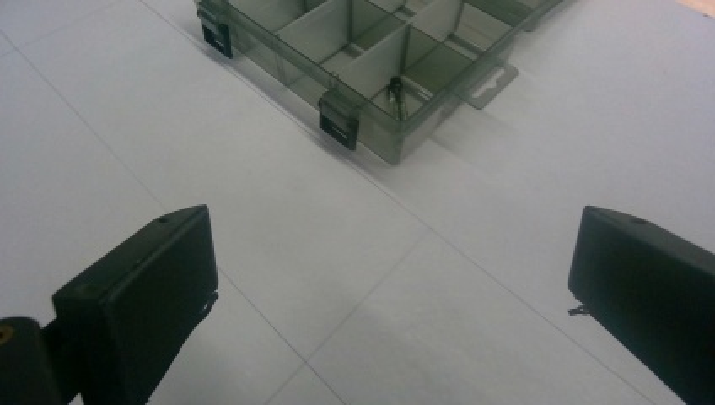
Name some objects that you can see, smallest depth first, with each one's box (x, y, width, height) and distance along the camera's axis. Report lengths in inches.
clear plastic compartment box: [197, 0, 365, 164]; 9.1 in
small black metal part: [386, 76, 22, 46]; 9.6 in

